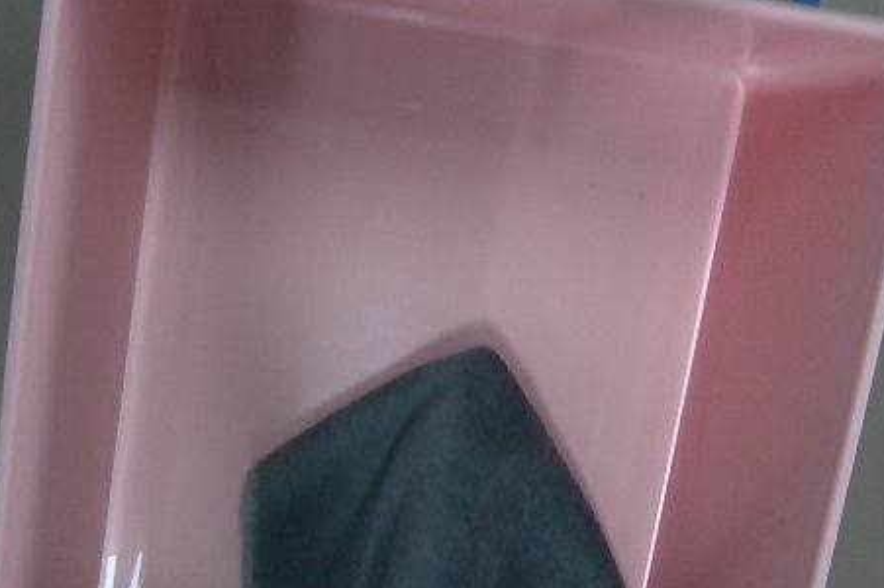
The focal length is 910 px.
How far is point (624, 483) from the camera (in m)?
0.371
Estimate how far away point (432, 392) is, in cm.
35.5
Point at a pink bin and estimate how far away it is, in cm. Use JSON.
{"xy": [338, 157], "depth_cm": 34.8}
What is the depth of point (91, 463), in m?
0.327
